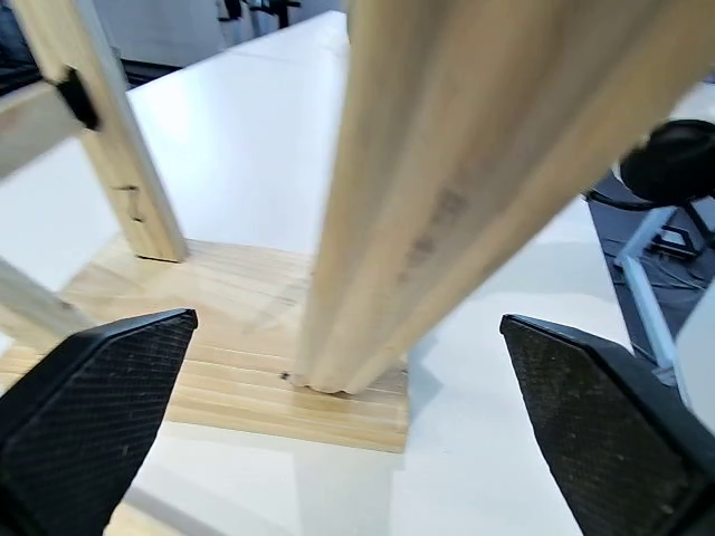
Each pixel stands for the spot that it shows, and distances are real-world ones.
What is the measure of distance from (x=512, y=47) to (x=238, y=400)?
0.194m

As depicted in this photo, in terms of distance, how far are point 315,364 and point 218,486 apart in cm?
8.6

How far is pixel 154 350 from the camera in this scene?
79mm

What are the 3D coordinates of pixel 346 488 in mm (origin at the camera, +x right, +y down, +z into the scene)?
(-6, 105, 181)

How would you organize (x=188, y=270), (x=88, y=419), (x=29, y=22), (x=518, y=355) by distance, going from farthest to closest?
(x=188, y=270), (x=29, y=22), (x=518, y=355), (x=88, y=419)

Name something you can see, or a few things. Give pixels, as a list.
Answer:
- leg (447,190)

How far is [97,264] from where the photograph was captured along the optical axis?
267mm

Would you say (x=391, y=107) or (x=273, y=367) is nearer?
(x=391, y=107)

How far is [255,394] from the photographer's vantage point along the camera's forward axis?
195 mm

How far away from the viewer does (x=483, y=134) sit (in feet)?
0.200

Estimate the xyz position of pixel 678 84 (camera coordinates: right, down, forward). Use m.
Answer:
(0.049, -0.032, 0.051)

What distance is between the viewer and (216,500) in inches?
6.85

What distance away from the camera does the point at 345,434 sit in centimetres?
18.9

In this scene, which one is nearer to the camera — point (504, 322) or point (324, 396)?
point (504, 322)

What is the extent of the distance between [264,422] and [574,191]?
183mm

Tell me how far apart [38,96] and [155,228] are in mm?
97

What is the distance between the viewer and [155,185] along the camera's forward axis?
9.21 inches

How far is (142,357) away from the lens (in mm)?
75
